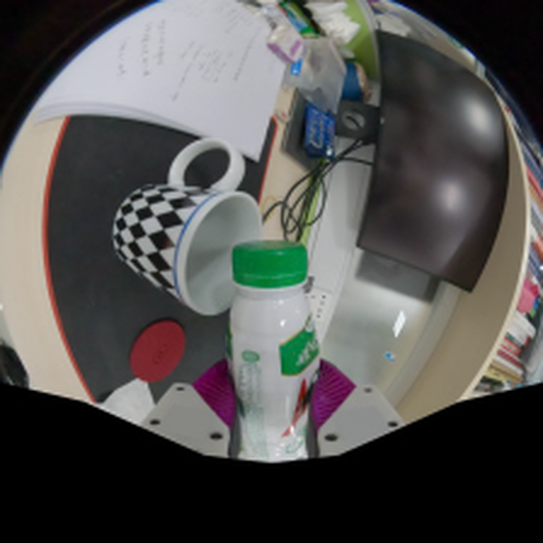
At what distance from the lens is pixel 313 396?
0.093 metres

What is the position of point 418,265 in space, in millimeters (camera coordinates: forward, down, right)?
(375, -10, 310)

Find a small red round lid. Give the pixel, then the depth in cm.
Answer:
(158,350), 20.3 cm

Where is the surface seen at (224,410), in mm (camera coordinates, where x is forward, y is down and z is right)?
(78, 63, -22)

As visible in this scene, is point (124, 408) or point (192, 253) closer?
point (192, 253)

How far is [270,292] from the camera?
0.093 meters

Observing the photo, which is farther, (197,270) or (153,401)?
(153,401)

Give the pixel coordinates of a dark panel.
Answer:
(437,170)

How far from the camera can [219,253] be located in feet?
0.504

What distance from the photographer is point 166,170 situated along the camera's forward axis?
0.494 feet

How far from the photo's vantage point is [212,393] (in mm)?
91

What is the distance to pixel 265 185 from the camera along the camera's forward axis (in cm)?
31.9

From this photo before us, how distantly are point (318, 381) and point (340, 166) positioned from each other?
0.491 m

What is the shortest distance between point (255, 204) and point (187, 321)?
185 mm

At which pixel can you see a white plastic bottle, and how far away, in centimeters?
(272, 352), 9.3 centimeters

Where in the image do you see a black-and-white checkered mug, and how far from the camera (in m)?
(185, 229), 0.089 m

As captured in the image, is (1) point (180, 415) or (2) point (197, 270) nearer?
(1) point (180, 415)

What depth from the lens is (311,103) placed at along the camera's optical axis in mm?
307

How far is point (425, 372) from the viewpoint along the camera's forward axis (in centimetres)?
42.2

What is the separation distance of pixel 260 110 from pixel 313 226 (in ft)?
1.111

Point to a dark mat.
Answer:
[86,267]

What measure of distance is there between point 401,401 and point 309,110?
817 millimetres
